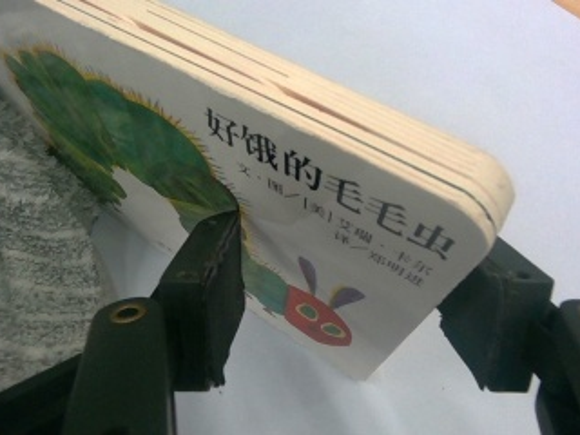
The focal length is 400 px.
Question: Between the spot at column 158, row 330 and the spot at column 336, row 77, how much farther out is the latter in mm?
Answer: Approx. 193mm.

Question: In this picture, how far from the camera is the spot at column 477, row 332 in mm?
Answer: Approx. 75mm.

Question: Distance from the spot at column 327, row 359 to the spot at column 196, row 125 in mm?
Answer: Approx. 121mm.

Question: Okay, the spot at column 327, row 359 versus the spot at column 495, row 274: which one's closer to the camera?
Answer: The spot at column 495, row 274.

